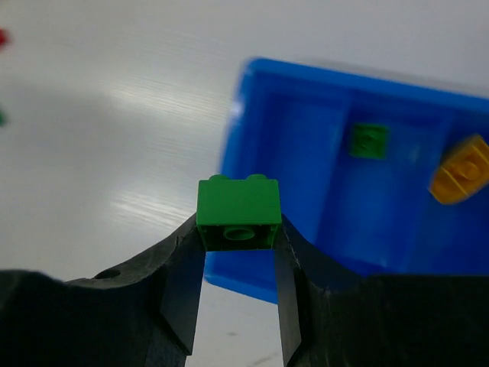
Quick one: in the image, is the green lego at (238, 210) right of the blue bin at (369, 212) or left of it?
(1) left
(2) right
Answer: 1
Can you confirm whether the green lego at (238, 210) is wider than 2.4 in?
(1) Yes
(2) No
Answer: 2
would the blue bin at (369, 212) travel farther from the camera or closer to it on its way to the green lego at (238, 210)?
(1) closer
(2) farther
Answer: 1
